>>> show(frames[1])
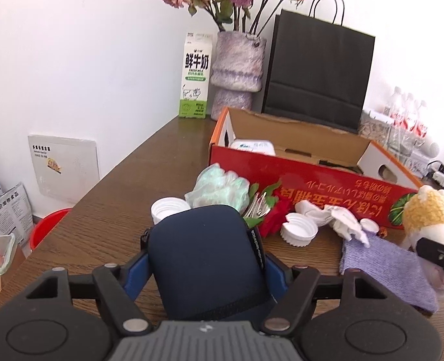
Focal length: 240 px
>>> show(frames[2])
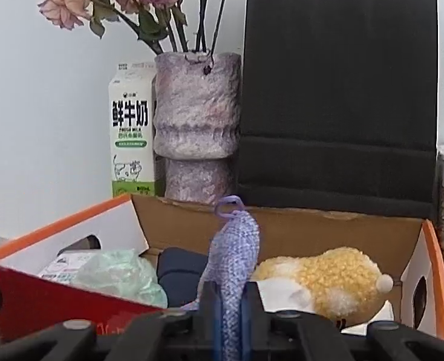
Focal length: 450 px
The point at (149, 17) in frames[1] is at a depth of fifty-nine centimetres.
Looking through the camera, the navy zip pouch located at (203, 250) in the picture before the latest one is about twelve centimetres away.
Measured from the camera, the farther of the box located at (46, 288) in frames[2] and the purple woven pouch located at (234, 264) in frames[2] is the box.
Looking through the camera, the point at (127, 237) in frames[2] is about forty-nine centimetres away.
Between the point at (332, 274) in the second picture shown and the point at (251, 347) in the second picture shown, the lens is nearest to the point at (251, 347) in the second picture shown.
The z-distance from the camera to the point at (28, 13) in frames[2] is eighty-five centimetres.
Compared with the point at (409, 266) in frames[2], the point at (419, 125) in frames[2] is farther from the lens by eight centimetres.
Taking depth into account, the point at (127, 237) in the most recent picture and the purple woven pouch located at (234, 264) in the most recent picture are thirty-seven centimetres apart.
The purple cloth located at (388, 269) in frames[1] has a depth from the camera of twenty-one centimetres.
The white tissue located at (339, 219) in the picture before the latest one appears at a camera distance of twenty-three centimetres.
